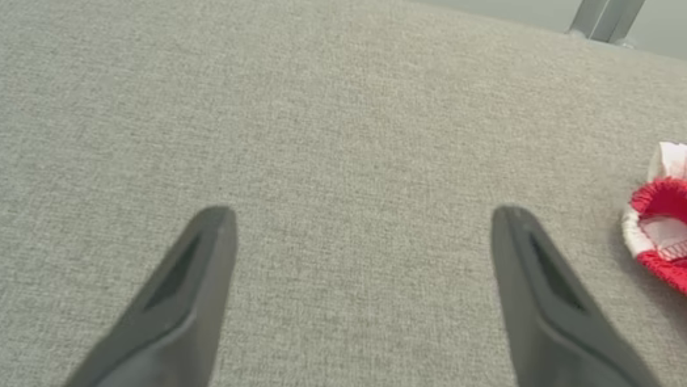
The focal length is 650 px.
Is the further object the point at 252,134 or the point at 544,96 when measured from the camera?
the point at 544,96

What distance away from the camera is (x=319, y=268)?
0.781ft

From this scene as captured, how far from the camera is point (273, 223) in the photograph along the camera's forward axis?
249 millimetres

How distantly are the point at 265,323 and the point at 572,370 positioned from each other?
0.497ft

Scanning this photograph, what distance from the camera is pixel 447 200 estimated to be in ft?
0.912

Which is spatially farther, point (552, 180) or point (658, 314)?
point (552, 180)

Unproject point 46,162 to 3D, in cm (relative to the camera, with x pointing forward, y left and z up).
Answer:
(25.3, 11.8, 1.3)

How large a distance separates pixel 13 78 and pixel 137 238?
0.117 meters

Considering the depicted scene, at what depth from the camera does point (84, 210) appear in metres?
0.238

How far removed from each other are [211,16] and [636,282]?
260mm

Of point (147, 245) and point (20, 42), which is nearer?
point (147, 245)

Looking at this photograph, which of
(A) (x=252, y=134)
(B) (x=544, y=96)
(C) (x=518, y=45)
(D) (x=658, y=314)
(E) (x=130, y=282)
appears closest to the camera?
(E) (x=130, y=282)

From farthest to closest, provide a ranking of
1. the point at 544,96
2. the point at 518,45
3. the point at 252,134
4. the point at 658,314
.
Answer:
the point at 518,45 → the point at 544,96 → the point at 252,134 → the point at 658,314

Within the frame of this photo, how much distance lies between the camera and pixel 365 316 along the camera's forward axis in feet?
0.743

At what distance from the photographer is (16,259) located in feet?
0.716

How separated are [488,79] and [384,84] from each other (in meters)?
0.068

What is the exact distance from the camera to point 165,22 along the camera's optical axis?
0.350 metres

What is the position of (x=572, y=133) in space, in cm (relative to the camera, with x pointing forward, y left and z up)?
(33.7, -12.1, 3.2)

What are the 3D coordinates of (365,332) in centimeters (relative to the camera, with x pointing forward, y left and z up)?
(22.2, -0.8, -4.8)

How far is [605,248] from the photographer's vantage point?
0.898ft

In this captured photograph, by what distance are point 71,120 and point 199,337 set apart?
22.0cm

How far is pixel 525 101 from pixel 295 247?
7.05 inches

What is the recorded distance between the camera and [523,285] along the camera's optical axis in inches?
3.49
